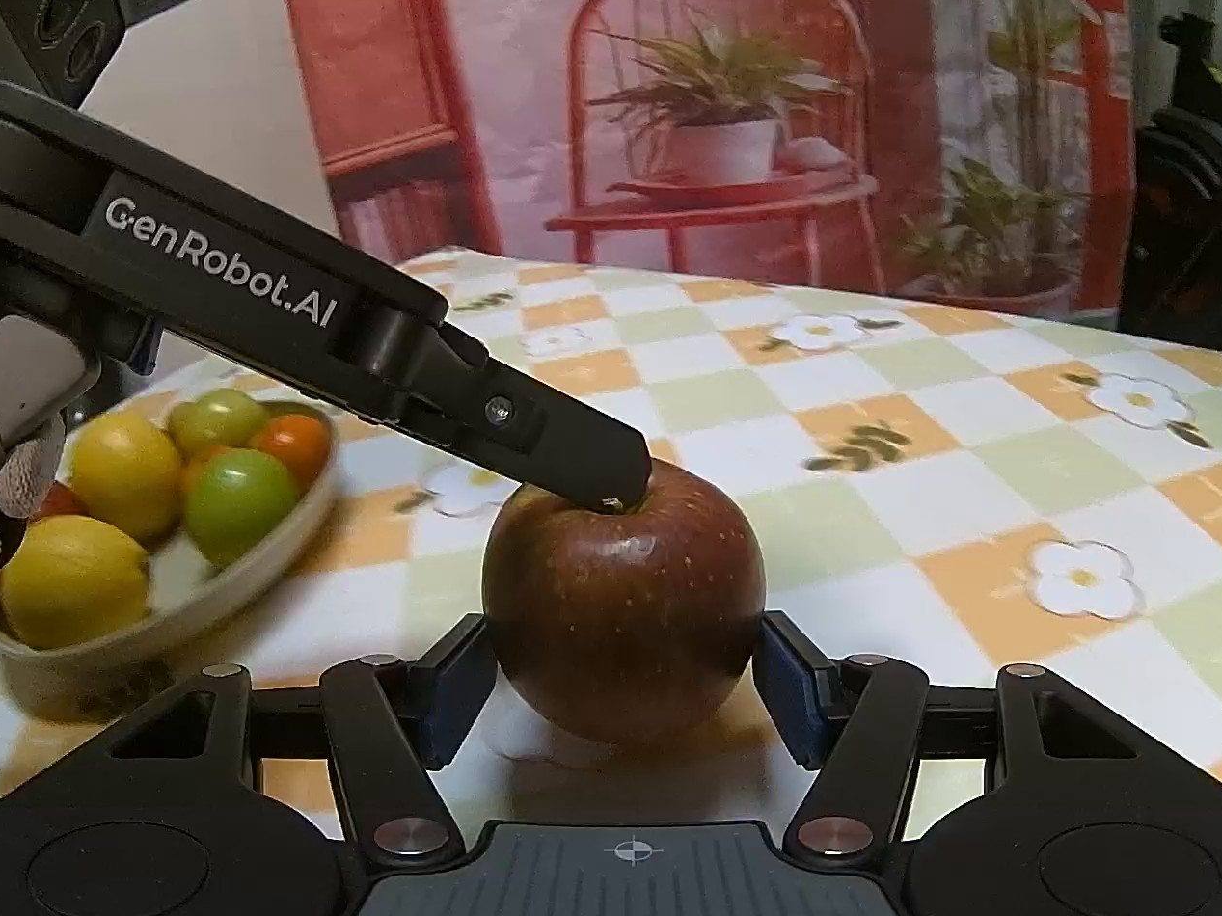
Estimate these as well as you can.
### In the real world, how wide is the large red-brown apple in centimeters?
5.1 centimeters

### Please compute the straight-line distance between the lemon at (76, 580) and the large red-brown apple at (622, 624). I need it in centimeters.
20.5 centimeters

